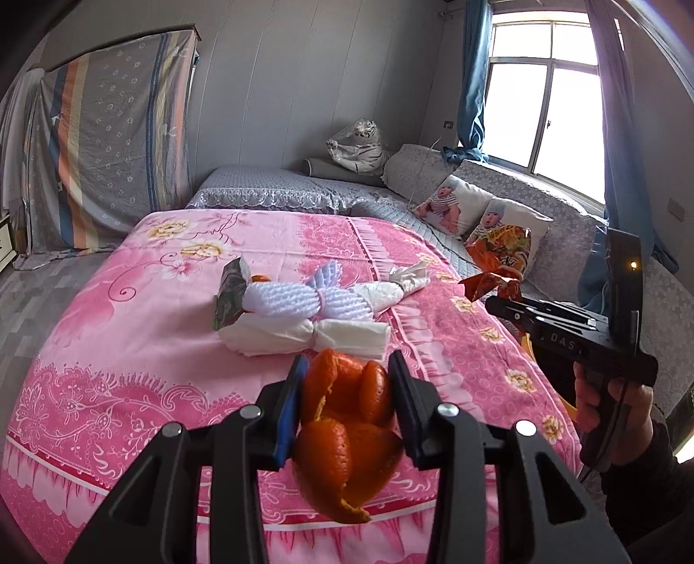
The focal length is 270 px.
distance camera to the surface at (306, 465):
7.6 centimetres
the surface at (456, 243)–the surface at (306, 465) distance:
138.2 centimetres
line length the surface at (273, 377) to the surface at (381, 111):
269.4 centimetres
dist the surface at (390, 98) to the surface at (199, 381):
280.2 centimetres
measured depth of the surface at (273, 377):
24.5 centimetres
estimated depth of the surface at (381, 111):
214.6 centimetres
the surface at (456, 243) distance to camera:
128.7 centimetres
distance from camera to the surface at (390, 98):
208.0 centimetres
